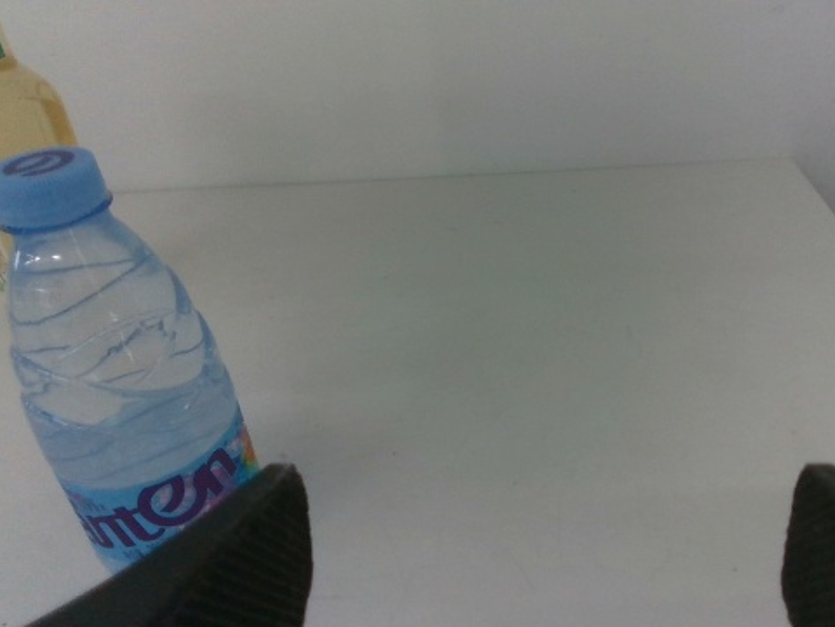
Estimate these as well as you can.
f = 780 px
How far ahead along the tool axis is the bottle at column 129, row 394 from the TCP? 12 cm
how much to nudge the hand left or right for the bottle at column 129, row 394 13 cm to the left
